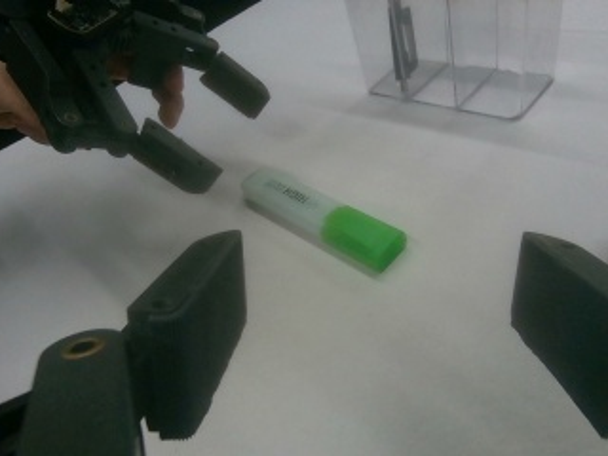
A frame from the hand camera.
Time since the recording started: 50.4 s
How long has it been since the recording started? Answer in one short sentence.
It has been 50.4 seconds since the recording started.
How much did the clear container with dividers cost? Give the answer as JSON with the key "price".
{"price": "can't tell from the photo"}
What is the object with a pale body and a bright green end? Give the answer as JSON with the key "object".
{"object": "highlighter"}
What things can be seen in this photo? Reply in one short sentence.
A highlighter, a clear plastic container, dark gripper parts and part of a person's hand are in view on or above a white surface.
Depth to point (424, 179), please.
around 0.240 m
